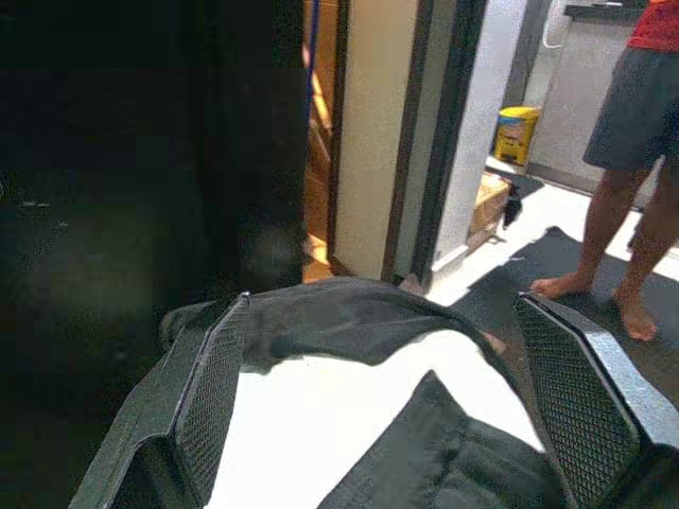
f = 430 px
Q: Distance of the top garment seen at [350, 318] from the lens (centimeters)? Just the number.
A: 36
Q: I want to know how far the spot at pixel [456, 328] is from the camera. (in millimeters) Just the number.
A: 380
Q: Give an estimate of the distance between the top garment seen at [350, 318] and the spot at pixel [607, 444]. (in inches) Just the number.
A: 11
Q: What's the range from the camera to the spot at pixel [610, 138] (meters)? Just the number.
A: 1.12
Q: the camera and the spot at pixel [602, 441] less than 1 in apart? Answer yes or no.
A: no
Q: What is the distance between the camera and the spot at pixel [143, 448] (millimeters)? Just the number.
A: 63
